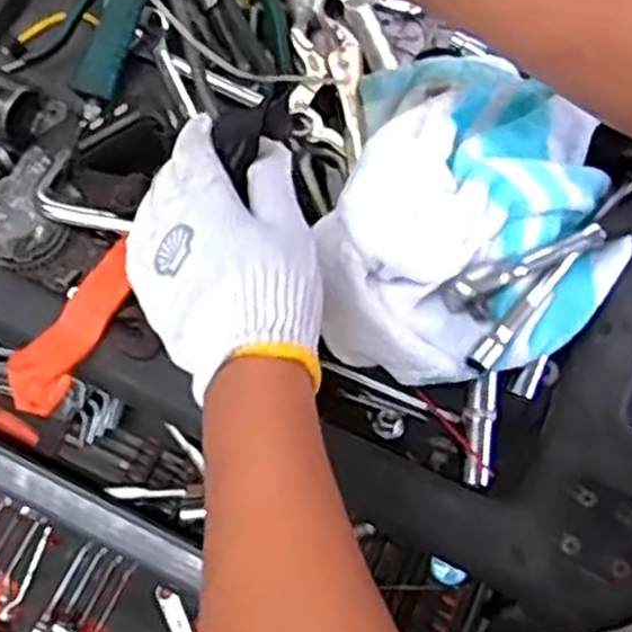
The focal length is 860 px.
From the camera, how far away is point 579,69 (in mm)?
401

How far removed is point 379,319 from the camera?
0.501 m

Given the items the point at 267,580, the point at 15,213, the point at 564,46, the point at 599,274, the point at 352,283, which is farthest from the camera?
the point at 15,213

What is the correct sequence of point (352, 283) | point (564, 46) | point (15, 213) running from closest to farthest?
point (564, 46), point (352, 283), point (15, 213)

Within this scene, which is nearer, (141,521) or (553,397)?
(553,397)

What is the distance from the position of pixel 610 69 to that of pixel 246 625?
288 millimetres

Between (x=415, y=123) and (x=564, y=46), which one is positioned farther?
(x=415, y=123)

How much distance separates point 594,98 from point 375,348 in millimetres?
193

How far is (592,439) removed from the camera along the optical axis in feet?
1.777

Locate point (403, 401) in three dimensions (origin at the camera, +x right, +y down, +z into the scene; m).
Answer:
(0.057, 0.055, 0.563)

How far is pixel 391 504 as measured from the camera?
21.24 inches

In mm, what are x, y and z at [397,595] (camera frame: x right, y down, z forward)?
(62, 216, 684)

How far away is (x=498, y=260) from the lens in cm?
53.5

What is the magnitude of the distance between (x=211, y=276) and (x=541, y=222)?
0.228 m

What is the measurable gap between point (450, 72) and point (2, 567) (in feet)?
1.837

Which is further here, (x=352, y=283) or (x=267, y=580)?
(x=352, y=283)

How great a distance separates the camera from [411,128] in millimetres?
541

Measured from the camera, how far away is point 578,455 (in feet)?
1.760

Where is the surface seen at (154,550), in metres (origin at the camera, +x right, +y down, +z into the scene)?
(-0.122, 0.176, 0.657)

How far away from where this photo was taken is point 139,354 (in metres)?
0.554

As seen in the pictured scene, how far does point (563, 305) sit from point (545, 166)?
0.089 metres

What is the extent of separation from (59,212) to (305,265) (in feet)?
0.742

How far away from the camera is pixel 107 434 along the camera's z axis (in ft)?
2.358
